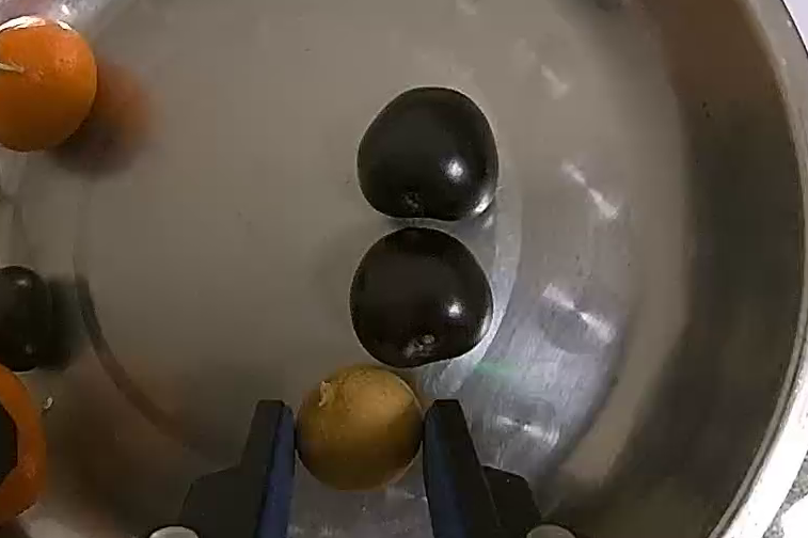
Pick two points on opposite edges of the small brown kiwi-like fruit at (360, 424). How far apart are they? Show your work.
Physical span ≈ 2.4 cm
Opposite edges: (356, 365), (365, 490)
Apparent span = √((365 − 356)² + (490 − 365)²) = 125 px
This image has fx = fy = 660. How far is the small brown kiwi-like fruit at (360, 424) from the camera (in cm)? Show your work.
Depth = focal length × physical span / apparent span = 660 × 2.4 / 125 = 12.7 cm
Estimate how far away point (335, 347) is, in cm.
14.6
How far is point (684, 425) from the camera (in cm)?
11.5
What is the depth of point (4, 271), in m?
0.156
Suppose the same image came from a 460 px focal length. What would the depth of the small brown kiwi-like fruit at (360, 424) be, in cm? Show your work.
Depth = focal length × physical span / apparent span = 460 × 2.4 / 125 = 8.8 cm
